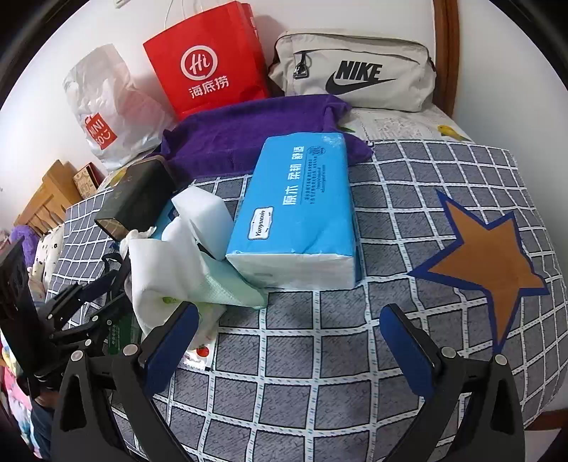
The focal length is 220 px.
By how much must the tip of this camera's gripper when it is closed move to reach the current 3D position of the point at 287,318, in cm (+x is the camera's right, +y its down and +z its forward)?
(-0.2, 2.4, 3.8)

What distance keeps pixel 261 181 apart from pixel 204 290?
101 millimetres

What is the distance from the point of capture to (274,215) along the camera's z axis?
0.153m

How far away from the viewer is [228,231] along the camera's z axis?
0.180 m

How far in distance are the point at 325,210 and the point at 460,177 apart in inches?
8.75

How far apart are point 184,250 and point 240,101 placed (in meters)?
0.408

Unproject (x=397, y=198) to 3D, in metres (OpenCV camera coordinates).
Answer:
(0.119, -0.047, 0.216)

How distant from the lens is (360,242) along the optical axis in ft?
0.628

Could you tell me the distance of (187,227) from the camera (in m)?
0.158

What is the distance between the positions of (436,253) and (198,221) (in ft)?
0.691

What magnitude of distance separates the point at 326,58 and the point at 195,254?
0.416 metres

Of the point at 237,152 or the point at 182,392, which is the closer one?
the point at 182,392

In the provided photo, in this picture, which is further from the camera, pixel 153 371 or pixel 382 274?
pixel 382 274

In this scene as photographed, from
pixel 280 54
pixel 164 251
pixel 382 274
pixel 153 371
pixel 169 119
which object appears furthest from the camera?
pixel 169 119

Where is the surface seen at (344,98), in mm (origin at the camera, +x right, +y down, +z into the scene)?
(109, -277, 350)

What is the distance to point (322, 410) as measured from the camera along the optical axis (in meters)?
0.114

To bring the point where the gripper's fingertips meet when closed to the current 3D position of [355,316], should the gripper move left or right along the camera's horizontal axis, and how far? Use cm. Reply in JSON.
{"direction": "right", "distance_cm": 5.0}

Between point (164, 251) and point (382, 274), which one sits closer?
point (164, 251)

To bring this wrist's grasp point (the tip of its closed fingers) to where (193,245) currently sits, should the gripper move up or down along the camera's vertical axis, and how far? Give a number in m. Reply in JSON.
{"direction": "up", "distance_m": 0.034}

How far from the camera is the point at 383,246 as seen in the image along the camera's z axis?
0.611 feet

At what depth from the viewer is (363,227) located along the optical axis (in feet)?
0.657

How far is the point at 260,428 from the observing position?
11.5cm

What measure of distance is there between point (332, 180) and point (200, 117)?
416 mm

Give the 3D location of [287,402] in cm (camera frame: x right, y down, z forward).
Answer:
(-0.1, 11.5, 12.7)

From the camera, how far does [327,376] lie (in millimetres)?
133

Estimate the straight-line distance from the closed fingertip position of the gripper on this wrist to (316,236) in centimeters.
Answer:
4.5

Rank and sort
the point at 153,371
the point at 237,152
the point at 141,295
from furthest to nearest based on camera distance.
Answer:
the point at 237,152, the point at 141,295, the point at 153,371
